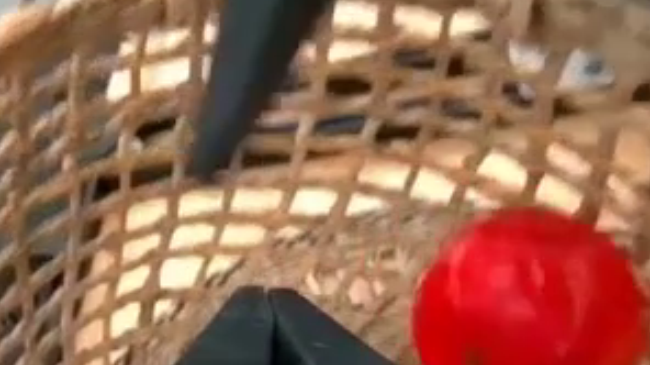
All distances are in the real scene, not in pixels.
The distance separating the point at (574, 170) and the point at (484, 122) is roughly 36 millimetres.
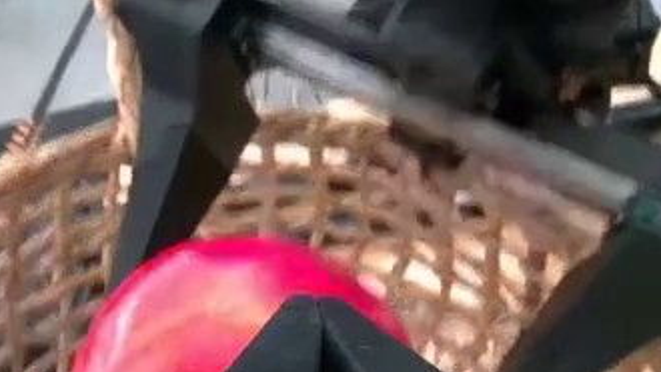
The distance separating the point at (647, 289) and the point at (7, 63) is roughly 3112 millimetres.
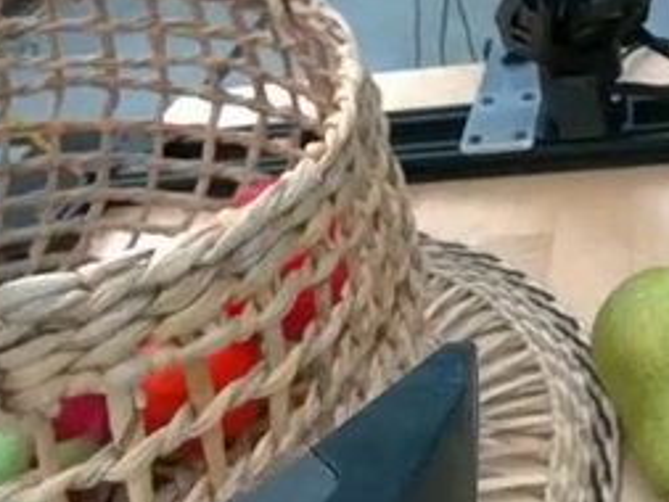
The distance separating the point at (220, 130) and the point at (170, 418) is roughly 260 millimetres.
